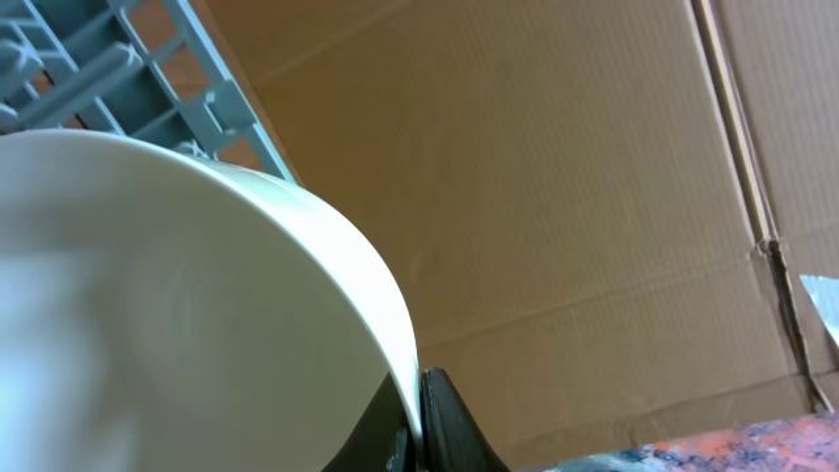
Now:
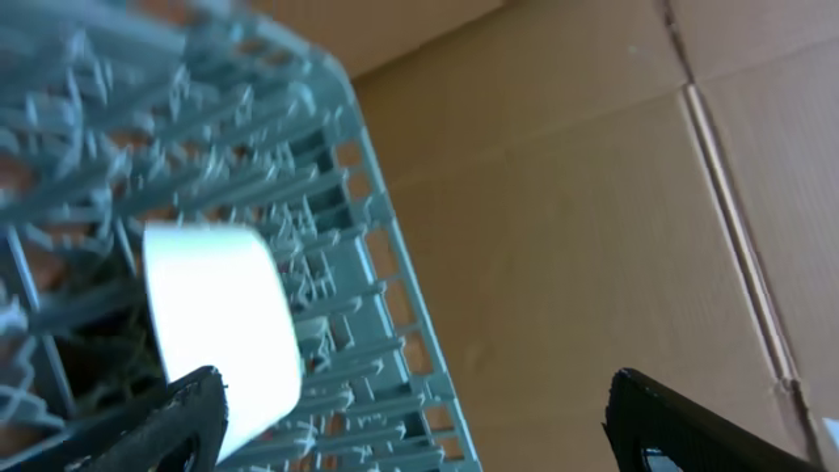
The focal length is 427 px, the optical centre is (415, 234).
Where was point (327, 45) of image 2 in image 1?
out of view
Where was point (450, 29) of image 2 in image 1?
out of view
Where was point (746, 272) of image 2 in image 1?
[729, 123]
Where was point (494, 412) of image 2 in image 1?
[448, 328]
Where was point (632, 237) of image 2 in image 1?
[593, 99]
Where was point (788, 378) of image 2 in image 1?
[767, 239]
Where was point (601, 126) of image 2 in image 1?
out of view
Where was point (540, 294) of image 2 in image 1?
[486, 187]
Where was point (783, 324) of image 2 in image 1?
[767, 181]
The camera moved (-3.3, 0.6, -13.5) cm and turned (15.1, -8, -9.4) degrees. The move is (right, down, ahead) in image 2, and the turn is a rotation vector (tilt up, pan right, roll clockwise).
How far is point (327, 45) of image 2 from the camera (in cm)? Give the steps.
Match in image 1: out of view, so can't triangulate
Depth ≈ 54.3 cm
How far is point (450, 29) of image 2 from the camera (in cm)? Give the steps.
Match in image 1: out of view, so can't triangulate
Depth ≈ 61.2 cm
